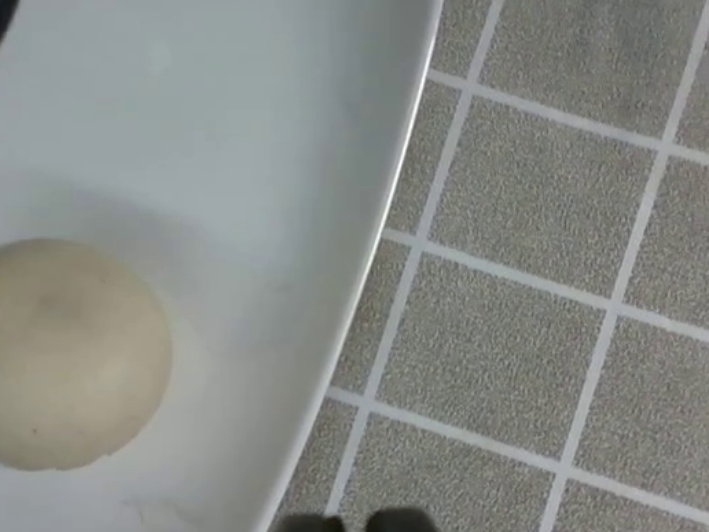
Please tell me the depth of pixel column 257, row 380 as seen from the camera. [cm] 29.2
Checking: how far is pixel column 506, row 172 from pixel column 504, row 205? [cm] 0.8
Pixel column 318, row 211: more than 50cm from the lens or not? No.
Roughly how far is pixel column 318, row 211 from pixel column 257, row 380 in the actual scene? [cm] 4.3
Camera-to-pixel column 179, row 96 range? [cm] 30.5
